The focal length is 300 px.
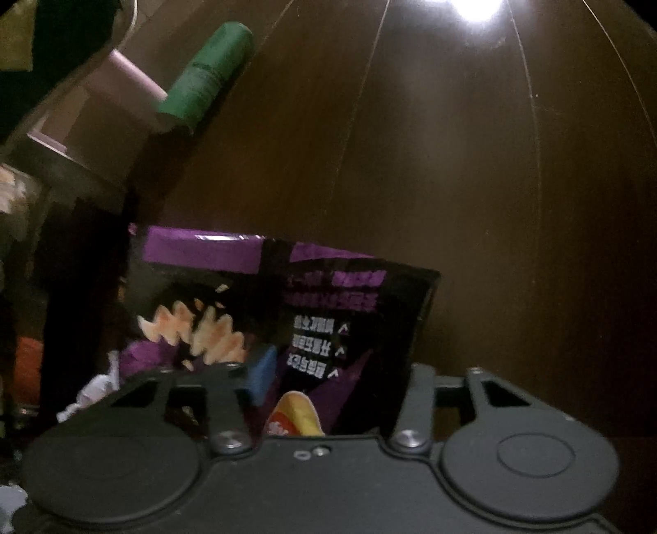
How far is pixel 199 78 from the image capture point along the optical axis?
23.6 centimetres

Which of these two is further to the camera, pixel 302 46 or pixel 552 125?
pixel 302 46

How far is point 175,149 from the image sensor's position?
262 millimetres

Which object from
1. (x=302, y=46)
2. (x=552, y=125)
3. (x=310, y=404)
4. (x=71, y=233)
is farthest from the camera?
(x=302, y=46)

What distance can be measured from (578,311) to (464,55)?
22.6 centimetres

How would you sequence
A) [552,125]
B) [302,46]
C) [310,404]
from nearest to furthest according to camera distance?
[310,404] < [552,125] < [302,46]

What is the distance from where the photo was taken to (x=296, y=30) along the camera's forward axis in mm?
257

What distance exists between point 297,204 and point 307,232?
0.92 inches

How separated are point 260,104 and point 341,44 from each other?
0.10 m

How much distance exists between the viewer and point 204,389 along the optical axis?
0.264 feet

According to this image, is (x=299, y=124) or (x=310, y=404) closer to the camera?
(x=310, y=404)

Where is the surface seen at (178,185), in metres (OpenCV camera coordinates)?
(-0.132, -0.088, 0.249)

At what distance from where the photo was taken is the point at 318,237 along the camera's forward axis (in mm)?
196

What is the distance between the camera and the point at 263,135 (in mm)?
230

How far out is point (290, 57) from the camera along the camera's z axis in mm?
246

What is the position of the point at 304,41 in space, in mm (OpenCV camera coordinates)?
(-18, -253, 248)

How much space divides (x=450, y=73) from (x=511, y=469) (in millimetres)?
266

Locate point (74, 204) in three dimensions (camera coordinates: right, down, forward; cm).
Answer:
(-22.7, -7.0, 20.6)

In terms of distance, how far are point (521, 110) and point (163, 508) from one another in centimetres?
28.3

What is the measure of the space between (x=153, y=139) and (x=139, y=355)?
235mm

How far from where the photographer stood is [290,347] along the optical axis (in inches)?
5.83

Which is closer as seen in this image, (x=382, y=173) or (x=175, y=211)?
(x=382, y=173)

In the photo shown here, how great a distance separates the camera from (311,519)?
3.8cm
